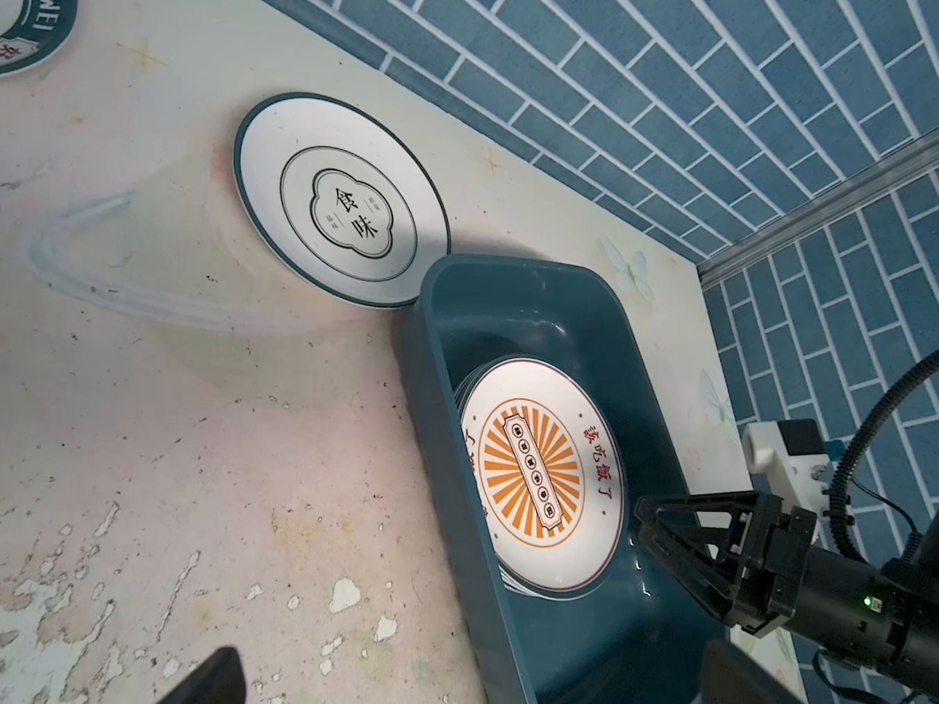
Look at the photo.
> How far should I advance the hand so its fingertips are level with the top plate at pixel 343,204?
Approximately 34.9 cm
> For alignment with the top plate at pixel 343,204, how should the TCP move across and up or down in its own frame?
Left by 10.1 cm and up by 4.7 cm
